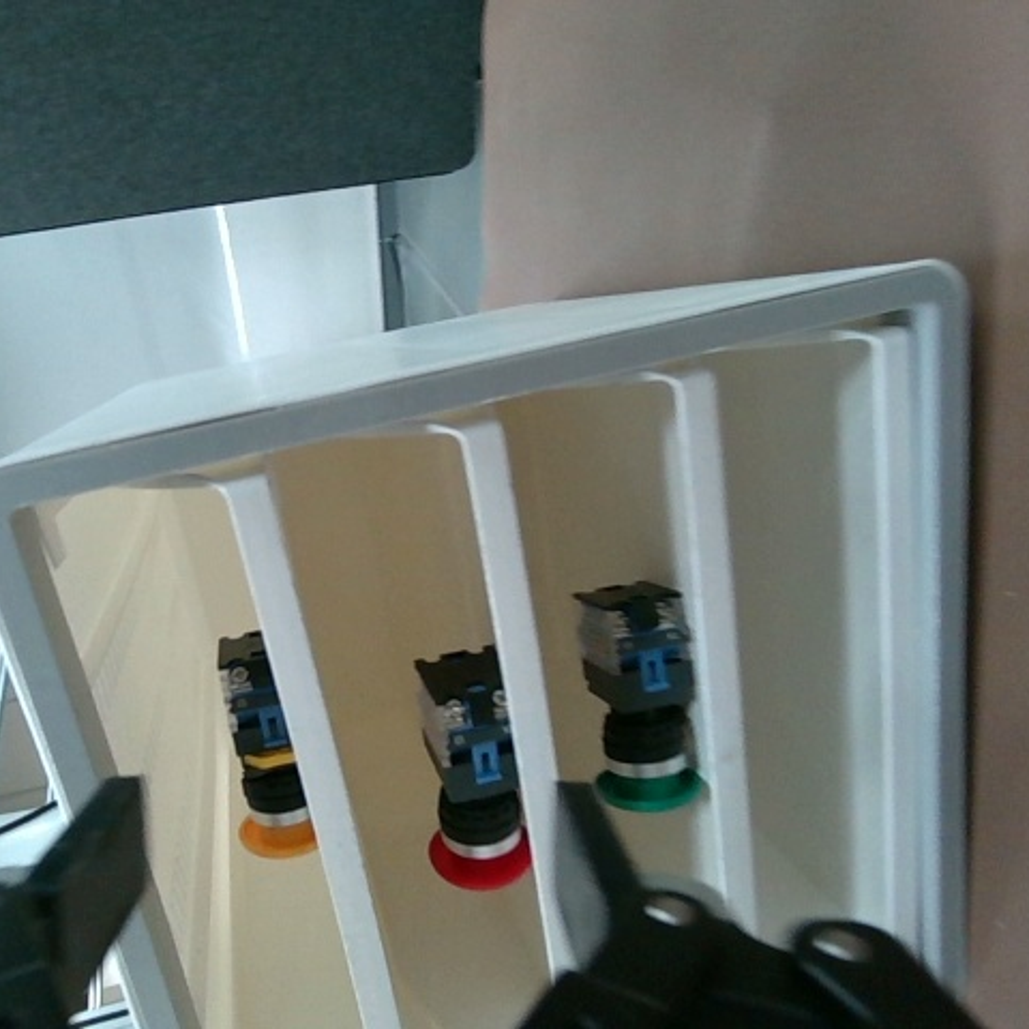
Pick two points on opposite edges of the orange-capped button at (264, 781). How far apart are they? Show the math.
Actual span ≈ 8.3 cm
Edge pixels: (231, 638), (282, 859)
Apparent span = √((282 − 231)² + (859 − 638)²) = 227 px
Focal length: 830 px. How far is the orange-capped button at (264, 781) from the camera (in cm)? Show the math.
Distance from the camera = focal length × actual span ÷ apparent span = 830 × 8.3 ÷ 227 = 30.3 cm
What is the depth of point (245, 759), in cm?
28.8
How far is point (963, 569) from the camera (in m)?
0.274
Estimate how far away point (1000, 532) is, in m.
0.262
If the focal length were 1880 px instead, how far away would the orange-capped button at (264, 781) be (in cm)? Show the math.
Distance from the camera = focal length × actual span ÷ apparent span = 1880 × 8.3 ÷ 227 = 68.7 cm
